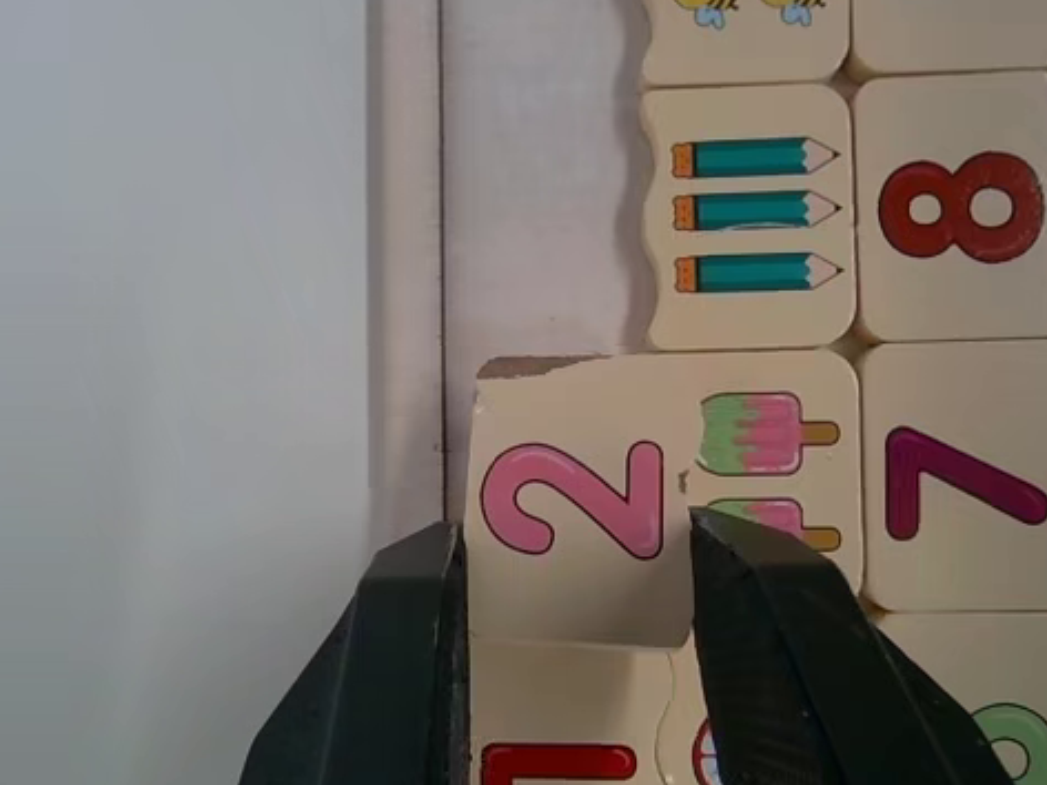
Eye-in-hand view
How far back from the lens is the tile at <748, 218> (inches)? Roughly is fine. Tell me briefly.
The estimated depth of the tile at <748, 218> from the camera is 5 inches.
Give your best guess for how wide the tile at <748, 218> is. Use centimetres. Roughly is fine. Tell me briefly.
A gripper closing on the tile at <748, 218> needs an opening of about 3 centimetres.
